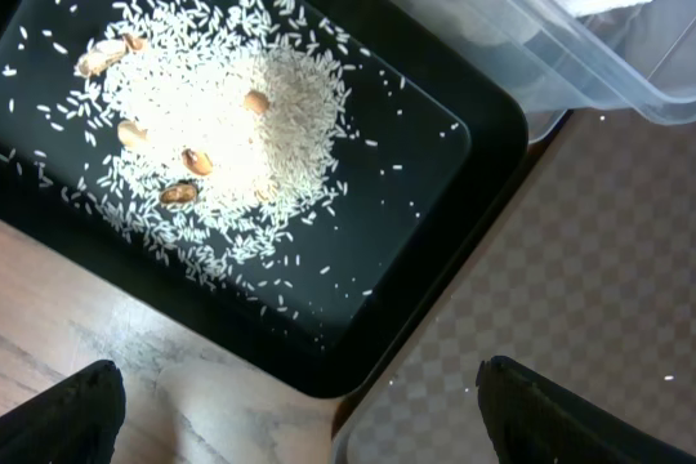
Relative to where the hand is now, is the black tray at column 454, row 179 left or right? Right.
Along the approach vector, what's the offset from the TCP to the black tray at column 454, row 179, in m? Roughly 0.17 m.
